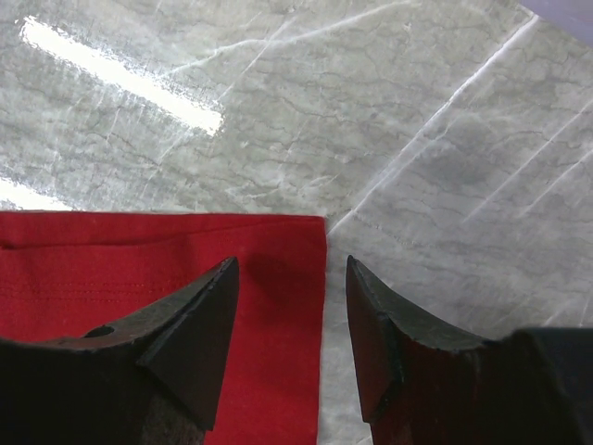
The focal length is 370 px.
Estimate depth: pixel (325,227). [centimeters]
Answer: 16.4 centimeters
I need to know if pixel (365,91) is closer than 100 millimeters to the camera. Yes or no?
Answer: No
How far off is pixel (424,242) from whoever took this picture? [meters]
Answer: 0.167 meters
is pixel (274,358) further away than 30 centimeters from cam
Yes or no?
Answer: No
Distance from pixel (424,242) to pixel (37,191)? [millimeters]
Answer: 173 millimeters
